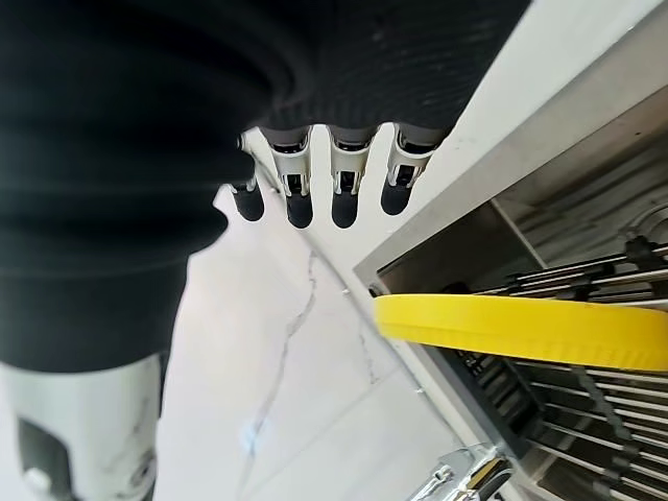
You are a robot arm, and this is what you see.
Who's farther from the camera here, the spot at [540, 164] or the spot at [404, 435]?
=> The spot at [404, 435] is further.
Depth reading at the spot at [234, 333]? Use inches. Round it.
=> Roughly 20 inches from the viewpoint.
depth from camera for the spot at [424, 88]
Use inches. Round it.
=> That's 3 inches.
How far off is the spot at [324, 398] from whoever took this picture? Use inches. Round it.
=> 20 inches or so.
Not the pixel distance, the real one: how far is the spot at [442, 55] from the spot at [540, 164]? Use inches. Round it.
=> About 6 inches apart.
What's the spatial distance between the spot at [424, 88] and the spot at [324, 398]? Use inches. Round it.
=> Estimated: 19 inches.
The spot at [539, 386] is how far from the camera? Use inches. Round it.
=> Approximately 15 inches.
